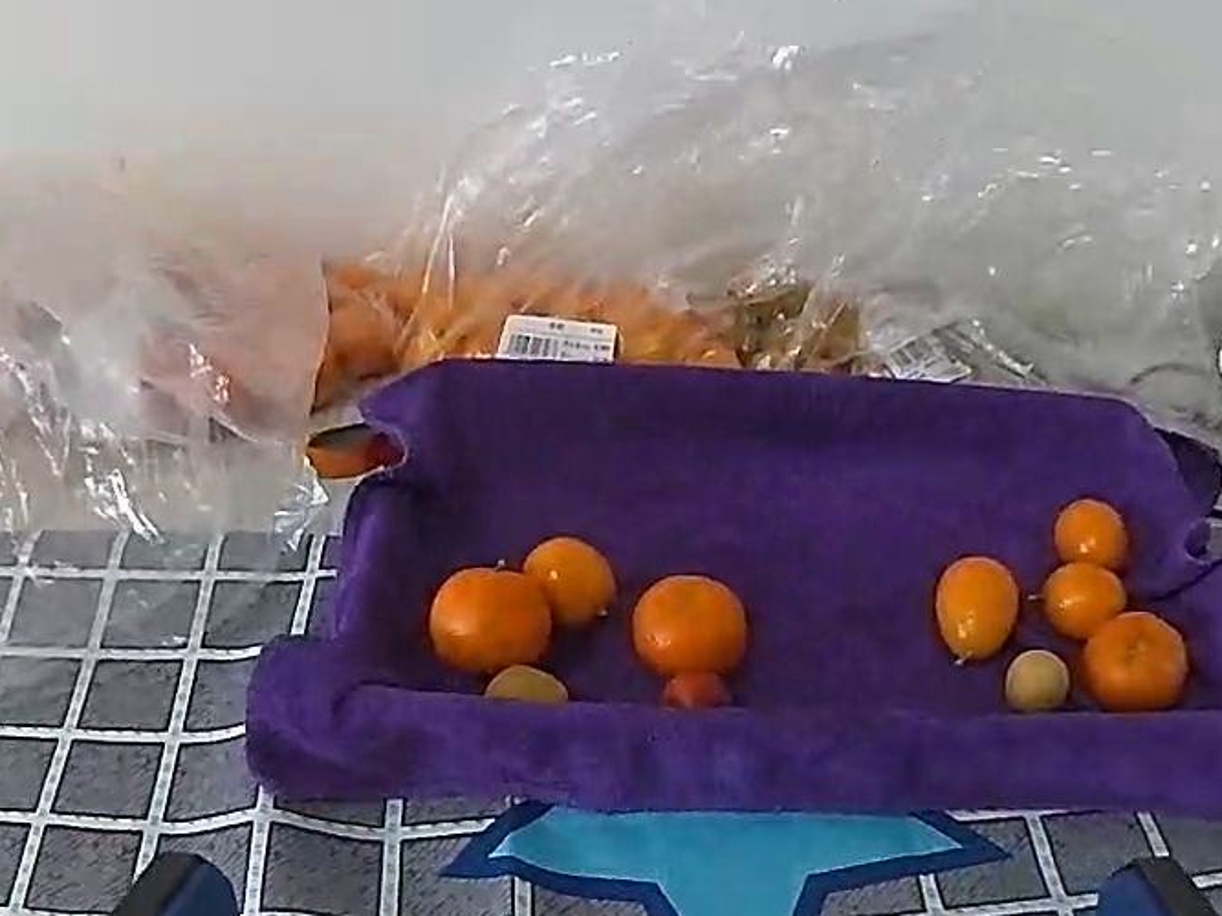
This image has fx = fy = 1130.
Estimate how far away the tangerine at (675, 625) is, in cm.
39.0
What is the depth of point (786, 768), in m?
0.353
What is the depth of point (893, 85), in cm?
55.3
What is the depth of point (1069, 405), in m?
0.504
